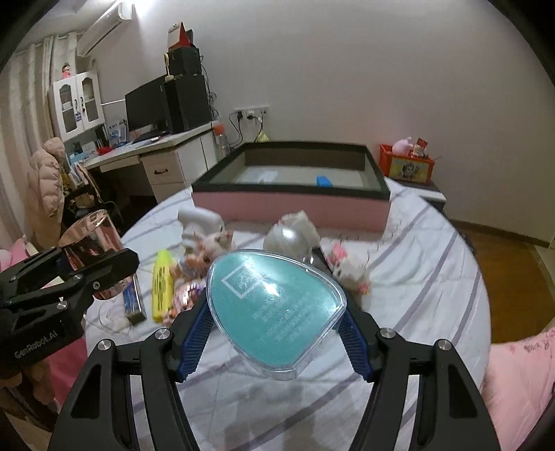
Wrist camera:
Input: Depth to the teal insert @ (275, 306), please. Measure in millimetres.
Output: about 86 millimetres
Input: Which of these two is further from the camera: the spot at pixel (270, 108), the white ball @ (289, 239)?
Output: the spot at pixel (270, 108)
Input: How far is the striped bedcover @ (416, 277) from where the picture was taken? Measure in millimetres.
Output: about 192 millimetres
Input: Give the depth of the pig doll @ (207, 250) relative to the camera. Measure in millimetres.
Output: about 198 millimetres
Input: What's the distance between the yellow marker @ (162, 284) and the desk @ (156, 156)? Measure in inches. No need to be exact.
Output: about 44 inches
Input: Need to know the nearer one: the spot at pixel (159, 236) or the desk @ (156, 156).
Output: the spot at pixel (159, 236)
